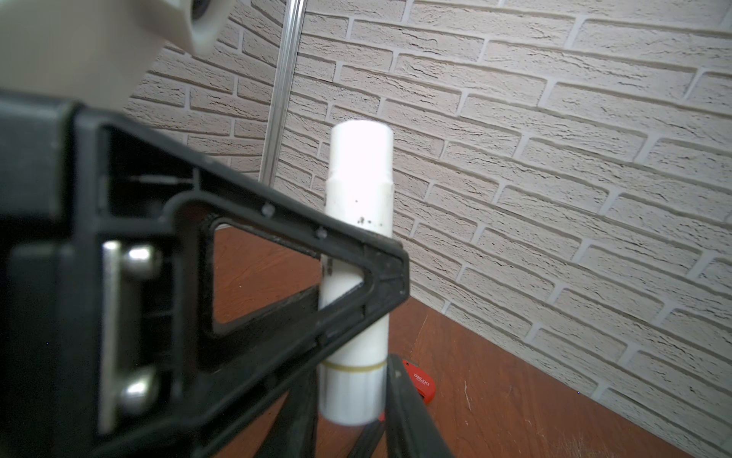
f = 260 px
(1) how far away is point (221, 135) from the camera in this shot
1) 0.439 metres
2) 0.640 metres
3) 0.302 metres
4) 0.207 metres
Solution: 2)
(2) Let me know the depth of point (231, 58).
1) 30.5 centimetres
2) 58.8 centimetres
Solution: 2)
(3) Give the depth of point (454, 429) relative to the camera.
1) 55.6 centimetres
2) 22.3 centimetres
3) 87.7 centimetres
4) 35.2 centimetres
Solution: 4)
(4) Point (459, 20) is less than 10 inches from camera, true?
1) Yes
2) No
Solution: 2)
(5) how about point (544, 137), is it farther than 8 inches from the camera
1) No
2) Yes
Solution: 2)
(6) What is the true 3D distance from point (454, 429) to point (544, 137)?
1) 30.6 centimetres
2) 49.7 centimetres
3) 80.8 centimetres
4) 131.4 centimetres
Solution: 2)
